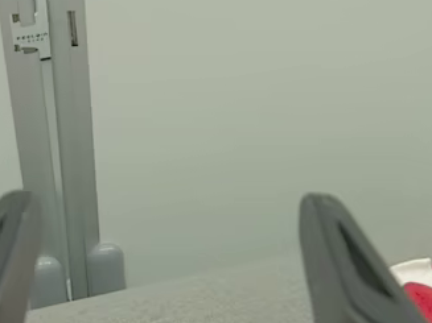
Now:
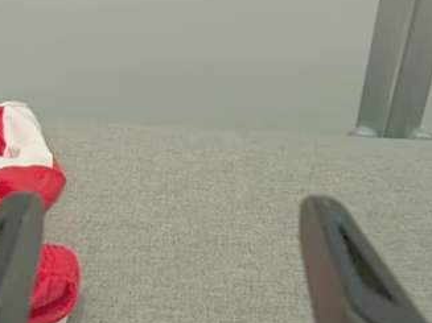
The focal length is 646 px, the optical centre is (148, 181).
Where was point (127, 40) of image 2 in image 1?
out of view
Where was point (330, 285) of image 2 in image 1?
on the gripper
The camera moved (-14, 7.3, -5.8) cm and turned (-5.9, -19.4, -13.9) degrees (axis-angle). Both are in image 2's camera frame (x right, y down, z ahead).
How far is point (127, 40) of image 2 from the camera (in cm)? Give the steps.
Same point in image 1: out of view, so can't triangulate
Depth by eye ≈ 73.3 cm
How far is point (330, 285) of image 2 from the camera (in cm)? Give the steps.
Same point in image 1: it moves with the camera, so can't triangulate
Depth by eye ≈ 8.8 cm
